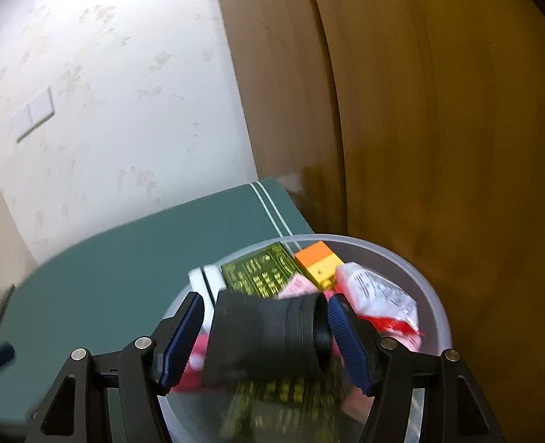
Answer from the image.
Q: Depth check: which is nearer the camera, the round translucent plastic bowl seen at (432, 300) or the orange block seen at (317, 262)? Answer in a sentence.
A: For the round translucent plastic bowl seen at (432, 300) versus the orange block seen at (317, 262), closer to the camera is the round translucent plastic bowl.
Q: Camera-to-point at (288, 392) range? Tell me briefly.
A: The camera depth at the point at (288, 392) is 10.5 centimetres.
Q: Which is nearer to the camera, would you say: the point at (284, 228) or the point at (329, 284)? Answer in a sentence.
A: The nearer to the camera, of the point at (284, 228) and the point at (329, 284), is the point at (329, 284).
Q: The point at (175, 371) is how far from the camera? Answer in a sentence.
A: Seen from the camera, the point at (175, 371) lies at a depth of 6.4 centimetres.
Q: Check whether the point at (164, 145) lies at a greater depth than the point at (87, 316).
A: yes
